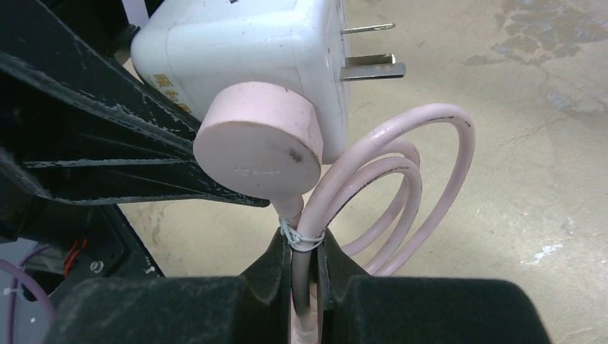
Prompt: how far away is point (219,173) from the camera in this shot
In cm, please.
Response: 9.1 centimeters

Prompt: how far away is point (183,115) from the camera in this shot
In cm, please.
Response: 9.5 centimeters

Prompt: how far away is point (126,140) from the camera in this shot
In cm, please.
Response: 9.9 centimeters

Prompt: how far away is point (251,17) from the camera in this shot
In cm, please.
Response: 7.8 centimeters

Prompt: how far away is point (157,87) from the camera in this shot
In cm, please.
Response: 8.9 centimeters

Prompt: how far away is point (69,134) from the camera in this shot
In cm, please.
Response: 9.9 centimeters

